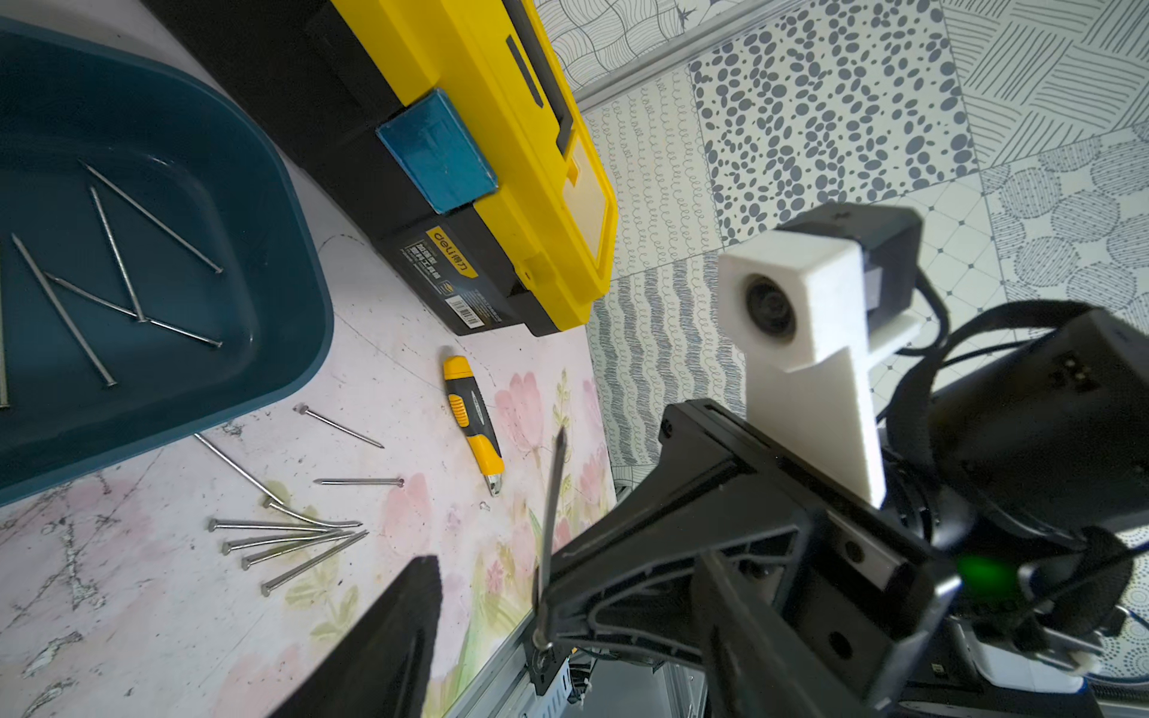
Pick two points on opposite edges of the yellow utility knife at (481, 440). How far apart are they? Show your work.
Actual size ≈ 15.4 cm
Edge pixels: (449, 358), (500, 487)
Size in the image = √((500 - 449)² + (487 - 358)²) = 139 px
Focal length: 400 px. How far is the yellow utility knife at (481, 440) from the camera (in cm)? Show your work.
Distance from the camera = focal length × actual size / size in the image = 400 × 15.4 / 139 = 44.3 cm
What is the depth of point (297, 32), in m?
0.23
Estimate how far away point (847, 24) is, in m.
0.62
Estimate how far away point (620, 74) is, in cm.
75.5
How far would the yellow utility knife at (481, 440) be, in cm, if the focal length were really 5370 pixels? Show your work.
Distance from the camera = focal length × actual size / size in the image = 5370 × 15.4 / 139 = 594.9 cm
